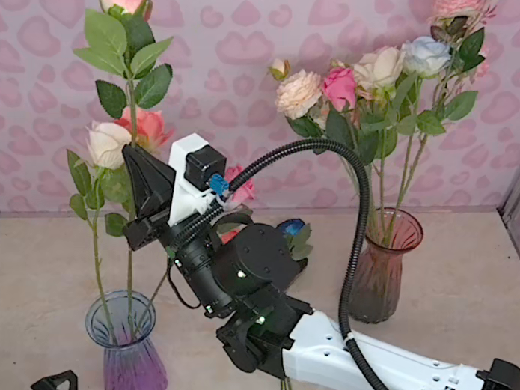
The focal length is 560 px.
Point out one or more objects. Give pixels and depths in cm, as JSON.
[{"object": "white blue rose stem", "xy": [420, 102], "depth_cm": 84.9}, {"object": "cream white rose stem", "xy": [385, 65], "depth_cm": 79.0}]
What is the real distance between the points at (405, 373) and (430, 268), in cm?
69.0
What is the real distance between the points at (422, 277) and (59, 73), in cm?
79.4
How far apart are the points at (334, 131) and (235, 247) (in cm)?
40.6
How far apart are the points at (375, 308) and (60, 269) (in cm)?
62.5
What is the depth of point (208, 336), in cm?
103.1
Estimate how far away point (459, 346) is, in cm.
102.8
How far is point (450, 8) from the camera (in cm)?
79.9
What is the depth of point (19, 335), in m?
1.03
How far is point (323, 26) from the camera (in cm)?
95.2
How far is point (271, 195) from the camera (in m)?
1.24
